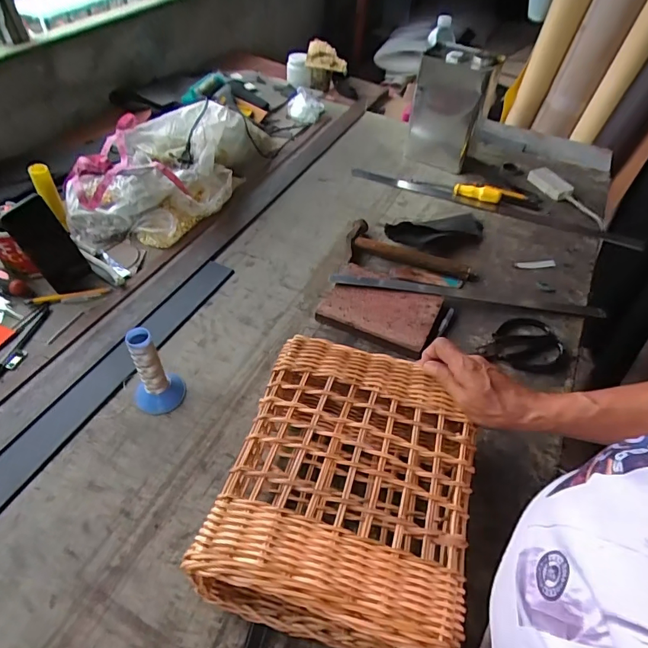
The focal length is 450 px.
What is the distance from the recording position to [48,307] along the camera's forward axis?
757 millimetres

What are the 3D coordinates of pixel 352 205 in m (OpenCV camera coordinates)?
(0.064, -0.264, 1.004)

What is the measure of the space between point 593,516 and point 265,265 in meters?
0.66

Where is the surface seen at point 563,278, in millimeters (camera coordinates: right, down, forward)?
(467, -90, 877)

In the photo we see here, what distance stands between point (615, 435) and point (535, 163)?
37.44 inches

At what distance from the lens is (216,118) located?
91.2cm

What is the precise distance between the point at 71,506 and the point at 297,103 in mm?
1094

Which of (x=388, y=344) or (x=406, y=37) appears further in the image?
(x=406, y=37)

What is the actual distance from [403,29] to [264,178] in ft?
4.54

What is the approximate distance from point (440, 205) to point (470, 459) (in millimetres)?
681

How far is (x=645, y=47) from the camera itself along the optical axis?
155.7 cm

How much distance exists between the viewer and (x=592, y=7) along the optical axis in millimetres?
1634

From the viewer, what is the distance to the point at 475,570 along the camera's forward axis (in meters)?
0.51

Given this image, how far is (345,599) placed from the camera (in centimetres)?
37.3

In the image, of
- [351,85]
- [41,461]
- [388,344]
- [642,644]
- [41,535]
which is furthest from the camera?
[351,85]

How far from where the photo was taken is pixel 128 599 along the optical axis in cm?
48.2

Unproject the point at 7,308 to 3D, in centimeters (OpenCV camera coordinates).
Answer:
(-53.0, -2.6, 75.3)

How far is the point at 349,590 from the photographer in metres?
0.38

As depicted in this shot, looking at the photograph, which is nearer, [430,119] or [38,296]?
[38,296]

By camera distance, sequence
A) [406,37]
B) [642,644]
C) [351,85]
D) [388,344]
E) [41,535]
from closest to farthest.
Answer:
1. [642,644]
2. [41,535]
3. [388,344]
4. [351,85]
5. [406,37]

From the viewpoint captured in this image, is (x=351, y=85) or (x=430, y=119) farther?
(x=351, y=85)

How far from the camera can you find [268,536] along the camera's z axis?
401mm

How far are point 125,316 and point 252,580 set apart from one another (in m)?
0.50
